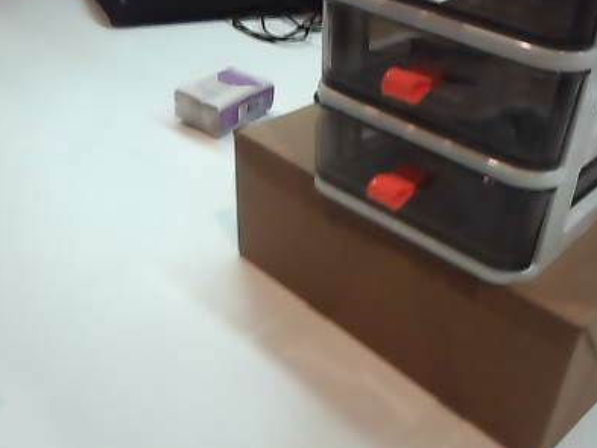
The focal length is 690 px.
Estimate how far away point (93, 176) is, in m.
0.53
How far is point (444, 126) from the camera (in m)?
0.30
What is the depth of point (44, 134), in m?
0.57
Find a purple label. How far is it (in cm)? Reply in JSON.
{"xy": [225, 99], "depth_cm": 58.9}
